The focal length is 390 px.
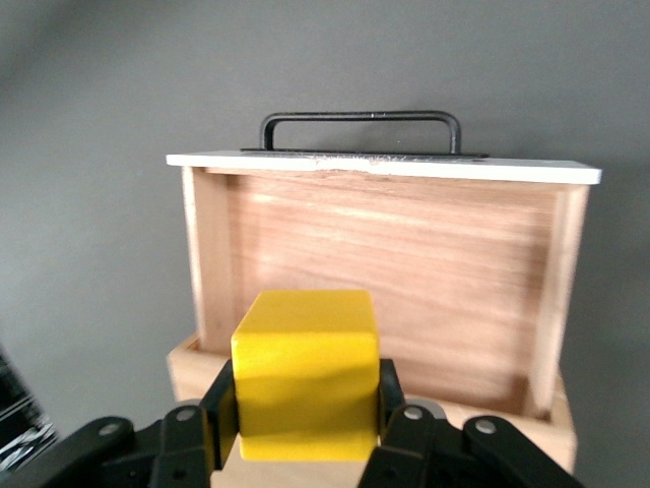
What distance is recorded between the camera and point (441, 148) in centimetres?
41.6

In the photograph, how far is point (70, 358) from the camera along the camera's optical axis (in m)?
0.79

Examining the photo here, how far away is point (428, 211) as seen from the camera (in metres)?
0.33

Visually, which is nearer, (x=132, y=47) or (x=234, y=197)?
(x=234, y=197)

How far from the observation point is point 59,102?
577 millimetres

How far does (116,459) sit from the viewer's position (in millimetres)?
103

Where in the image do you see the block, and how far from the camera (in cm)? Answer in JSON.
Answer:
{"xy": [305, 374], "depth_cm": 13.3}

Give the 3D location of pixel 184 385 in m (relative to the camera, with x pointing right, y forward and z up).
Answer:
(-0.139, 0.380, -0.136)

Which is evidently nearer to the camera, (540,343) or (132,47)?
(540,343)

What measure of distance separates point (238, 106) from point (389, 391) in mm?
431

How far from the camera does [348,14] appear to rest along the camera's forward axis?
402 millimetres

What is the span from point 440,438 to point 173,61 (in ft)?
1.73

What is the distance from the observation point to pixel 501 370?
34.7 centimetres

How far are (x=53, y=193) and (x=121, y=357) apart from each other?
31.3 cm

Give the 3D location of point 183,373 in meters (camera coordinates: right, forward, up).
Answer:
(-0.139, 0.377, -0.123)

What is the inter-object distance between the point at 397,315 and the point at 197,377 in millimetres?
197

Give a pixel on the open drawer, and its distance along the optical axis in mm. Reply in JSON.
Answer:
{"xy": [386, 275], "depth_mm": 359}

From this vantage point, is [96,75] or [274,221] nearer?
[274,221]

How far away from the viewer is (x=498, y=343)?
340 millimetres
